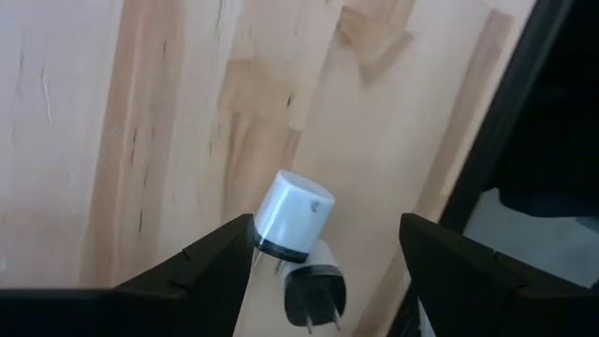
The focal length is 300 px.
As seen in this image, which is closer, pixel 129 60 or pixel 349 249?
pixel 129 60

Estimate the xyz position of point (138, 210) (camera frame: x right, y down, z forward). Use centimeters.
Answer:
(-8.2, 2.0, 15.3)

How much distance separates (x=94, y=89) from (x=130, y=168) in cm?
3.9

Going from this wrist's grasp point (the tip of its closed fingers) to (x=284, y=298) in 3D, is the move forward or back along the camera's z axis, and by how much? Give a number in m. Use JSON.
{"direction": "forward", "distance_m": 0.034}

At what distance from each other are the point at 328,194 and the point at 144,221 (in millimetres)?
95

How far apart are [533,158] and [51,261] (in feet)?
0.898

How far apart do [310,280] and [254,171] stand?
0.060 metres

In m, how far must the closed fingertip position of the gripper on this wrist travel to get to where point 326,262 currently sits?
0.047

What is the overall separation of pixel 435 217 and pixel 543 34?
113 mm

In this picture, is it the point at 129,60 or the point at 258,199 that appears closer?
the point at 129,60

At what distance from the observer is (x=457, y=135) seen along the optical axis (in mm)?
168

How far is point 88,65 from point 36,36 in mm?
20

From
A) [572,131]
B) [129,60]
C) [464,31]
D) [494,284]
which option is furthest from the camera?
[572,131]

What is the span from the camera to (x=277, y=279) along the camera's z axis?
0.178 meters

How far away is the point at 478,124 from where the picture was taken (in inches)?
6.64

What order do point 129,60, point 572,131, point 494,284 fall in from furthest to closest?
point 572,131 > point 129,60 > point 494,284

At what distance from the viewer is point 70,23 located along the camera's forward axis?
0.124 metres

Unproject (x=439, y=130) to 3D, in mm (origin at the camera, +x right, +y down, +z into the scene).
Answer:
(75, -22, 166)

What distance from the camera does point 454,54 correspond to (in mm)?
155

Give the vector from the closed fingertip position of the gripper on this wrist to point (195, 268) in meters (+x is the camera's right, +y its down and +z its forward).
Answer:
(-0.033, 0.002, -0.044)

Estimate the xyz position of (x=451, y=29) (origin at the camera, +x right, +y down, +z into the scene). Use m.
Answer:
(0.075, -0.071, 0.151)

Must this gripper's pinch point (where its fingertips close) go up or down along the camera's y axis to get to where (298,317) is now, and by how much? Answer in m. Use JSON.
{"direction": "down", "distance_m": 0.050}

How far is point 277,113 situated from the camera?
0.149 m

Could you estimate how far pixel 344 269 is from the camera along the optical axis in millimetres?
185

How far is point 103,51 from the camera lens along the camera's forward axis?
12.9 cm

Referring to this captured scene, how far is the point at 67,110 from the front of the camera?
0.134 meters
